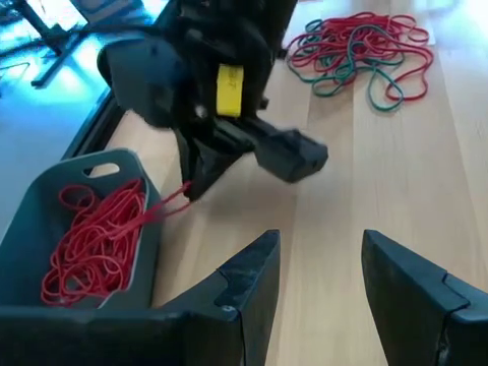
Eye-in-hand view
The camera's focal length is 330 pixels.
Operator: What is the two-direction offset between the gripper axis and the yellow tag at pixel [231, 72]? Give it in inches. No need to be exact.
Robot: Left: 2 inches, then up: 2 inches
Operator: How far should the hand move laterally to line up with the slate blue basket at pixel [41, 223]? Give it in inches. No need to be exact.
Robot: Left: 9 inches
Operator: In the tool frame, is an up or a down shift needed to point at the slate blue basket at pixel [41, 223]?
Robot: Down
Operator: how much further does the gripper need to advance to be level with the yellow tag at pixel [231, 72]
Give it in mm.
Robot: 122 millimeters
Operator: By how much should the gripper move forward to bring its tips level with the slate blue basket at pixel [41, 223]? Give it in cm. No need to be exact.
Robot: 16 centimeters
